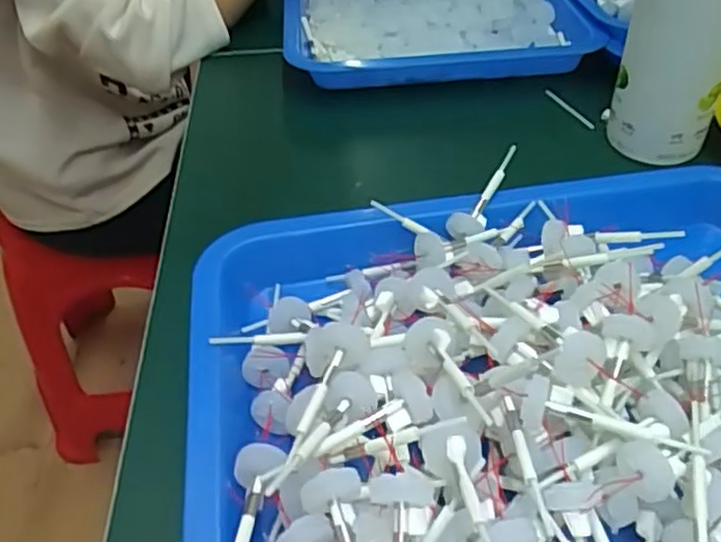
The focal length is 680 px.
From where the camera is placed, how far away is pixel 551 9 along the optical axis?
0.61 metres

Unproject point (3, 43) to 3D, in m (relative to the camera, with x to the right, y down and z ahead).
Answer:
(-0.347, -0.224, 0.679)

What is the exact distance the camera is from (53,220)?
31.87 inches

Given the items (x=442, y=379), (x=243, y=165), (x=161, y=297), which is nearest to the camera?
(x=442, y=379)

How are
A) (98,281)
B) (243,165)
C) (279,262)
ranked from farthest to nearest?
(98,281), (243,165), (279,262)

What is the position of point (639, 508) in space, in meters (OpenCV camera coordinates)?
(0.105, 0.089, 0.253)

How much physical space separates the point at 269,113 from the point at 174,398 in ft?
1.09

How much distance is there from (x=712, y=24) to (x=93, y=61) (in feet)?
1.54

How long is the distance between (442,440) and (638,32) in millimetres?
312

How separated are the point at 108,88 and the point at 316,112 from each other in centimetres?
34.4

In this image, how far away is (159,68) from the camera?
1.865ft

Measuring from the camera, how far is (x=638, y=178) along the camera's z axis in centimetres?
38.9

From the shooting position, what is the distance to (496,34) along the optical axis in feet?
1.97

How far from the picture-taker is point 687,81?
410 millimetres

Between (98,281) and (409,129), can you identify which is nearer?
(409,129)

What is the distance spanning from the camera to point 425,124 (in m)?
0.52

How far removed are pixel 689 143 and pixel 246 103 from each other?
34.6 cm

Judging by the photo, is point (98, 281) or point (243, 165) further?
point (98, 281)

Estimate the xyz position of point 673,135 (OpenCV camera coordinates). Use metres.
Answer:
(0.211, -0.091, 0.433)

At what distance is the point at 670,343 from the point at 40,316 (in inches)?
34.59

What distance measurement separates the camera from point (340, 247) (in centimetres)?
37.2

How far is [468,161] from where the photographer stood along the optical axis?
20.09 inches

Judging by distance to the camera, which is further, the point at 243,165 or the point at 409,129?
the point at 243,165
